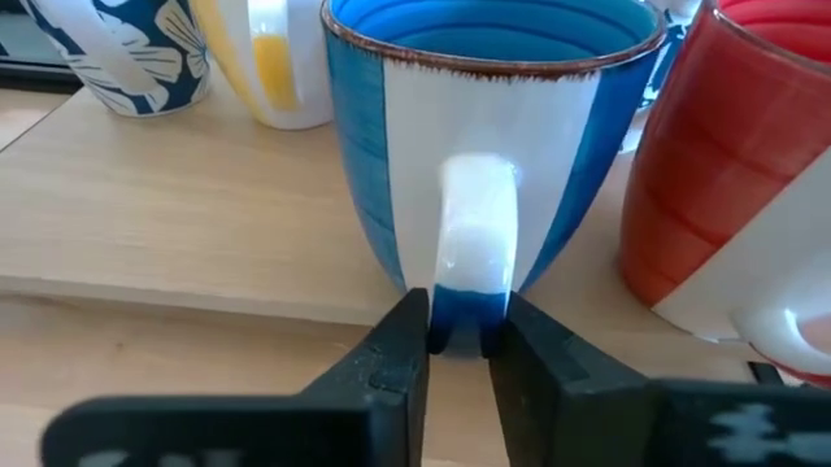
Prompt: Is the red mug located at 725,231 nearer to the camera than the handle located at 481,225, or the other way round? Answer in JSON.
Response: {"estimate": "handle"}

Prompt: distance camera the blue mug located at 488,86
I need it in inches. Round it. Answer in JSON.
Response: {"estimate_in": 3}

